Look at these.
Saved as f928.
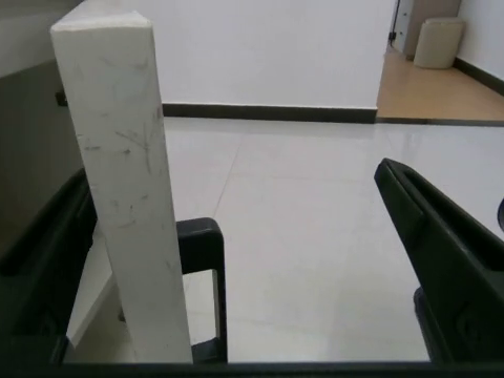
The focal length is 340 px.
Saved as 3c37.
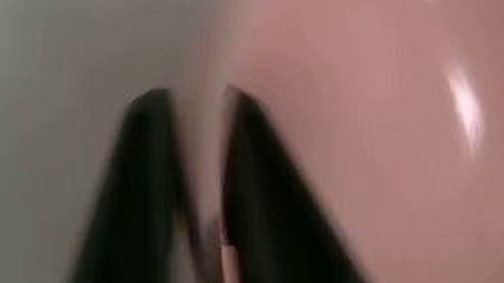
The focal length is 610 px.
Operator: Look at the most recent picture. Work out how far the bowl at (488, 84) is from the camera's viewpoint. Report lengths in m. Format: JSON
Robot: {"answer_m": 0.18}
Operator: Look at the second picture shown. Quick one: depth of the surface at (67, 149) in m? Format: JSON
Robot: {"answer_m": 0.17}
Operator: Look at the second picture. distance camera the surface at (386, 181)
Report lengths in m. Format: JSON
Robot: {"answer_m": 0.18}
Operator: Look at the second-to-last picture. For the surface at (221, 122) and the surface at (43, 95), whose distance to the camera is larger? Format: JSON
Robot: {"answer": "surface at (221, 122)"}
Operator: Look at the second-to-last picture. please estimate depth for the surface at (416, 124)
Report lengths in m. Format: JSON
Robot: {"answer_m": 1.97}
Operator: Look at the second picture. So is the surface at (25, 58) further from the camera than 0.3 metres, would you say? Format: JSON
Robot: {"answer": false}
